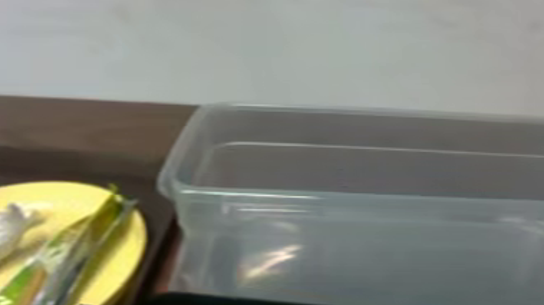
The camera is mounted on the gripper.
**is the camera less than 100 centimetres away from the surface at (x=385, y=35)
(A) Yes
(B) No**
A

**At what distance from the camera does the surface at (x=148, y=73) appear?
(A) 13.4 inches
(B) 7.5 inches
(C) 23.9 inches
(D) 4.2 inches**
C

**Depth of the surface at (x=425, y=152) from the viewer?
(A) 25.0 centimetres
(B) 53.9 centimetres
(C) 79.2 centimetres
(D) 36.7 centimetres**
D

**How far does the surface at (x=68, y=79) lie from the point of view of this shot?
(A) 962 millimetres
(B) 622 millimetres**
B

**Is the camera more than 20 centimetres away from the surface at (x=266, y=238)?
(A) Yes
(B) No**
A

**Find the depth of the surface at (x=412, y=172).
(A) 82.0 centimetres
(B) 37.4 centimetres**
B

